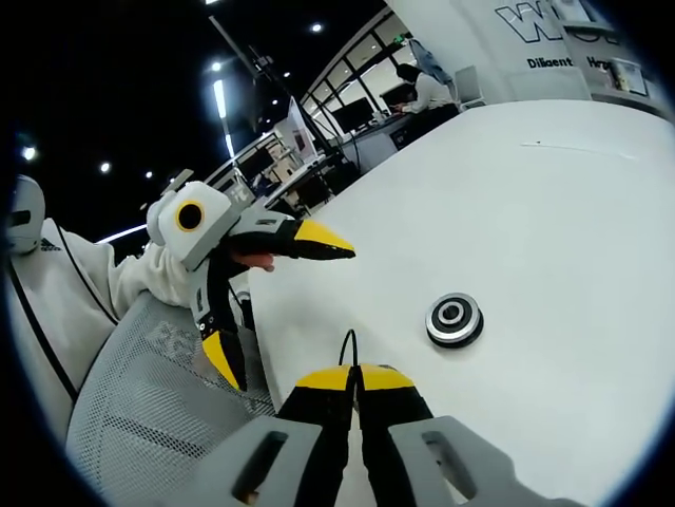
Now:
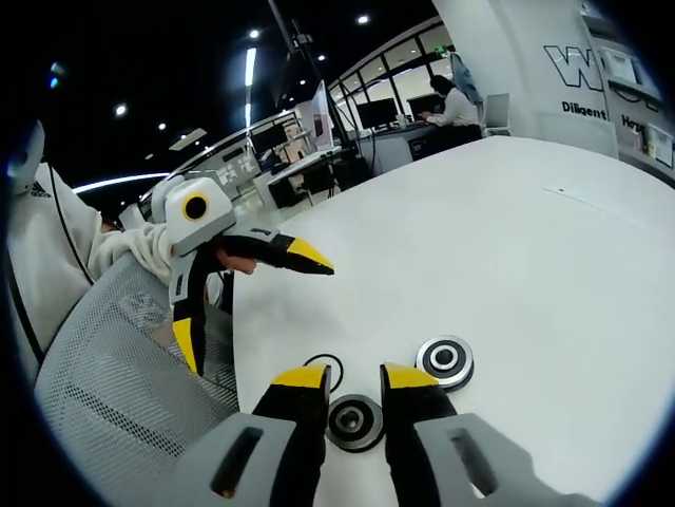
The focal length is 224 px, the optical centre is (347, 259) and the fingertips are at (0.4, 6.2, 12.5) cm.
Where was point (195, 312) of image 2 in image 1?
[222, 322]
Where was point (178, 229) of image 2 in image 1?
[181, 244]
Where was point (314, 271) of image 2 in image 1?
[332, 256]
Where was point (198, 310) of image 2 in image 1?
[225, 319]
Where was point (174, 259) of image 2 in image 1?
[188, 276]
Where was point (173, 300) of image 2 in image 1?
[198, 318]
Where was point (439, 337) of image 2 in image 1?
[445, 296]
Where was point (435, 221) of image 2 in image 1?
[425, 198]
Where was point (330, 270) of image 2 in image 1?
[350, 252]
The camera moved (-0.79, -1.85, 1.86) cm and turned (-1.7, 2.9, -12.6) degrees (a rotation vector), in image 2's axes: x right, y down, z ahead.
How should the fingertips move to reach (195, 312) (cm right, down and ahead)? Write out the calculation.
Match in image 1: (222, 322)
Lens distortion: too large to triangulate
Depth ≈ 15.9 cm
Right of the camera ≈ -13.3 cm
Down from the camera ≈ 4.6 cm
From the fingertips = (right, down, depth) − fingertips = (-13.3, 4.6, 15.9) − (0.4, 6.2, 12.5) = (-13.7, -1.6, 3.4) cm
Would closing now pinch that exact spot? no
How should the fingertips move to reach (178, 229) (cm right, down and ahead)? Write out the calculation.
Match in image 1: (181, 244)
Lens distortion: too large to triangulate
Depth ≈ 17.1 cm
Right of the camera ≈ -16.4 cm
Down from the camera ≈ -2.9 cm
From the fingertips = (right, down, depth) − fingertips = (-16.4, -2.9, 17.1) − (0.4, 6.2, 12.5) = (-16.8, -9.1, 4.6) cm
Would closing now pinch that exact spot? no
